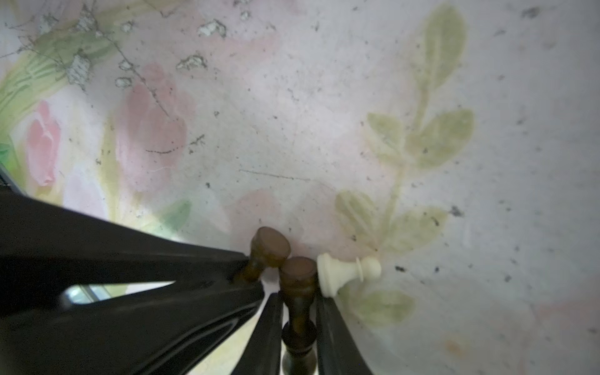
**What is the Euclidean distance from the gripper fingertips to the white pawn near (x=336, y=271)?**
approx 0.025 m

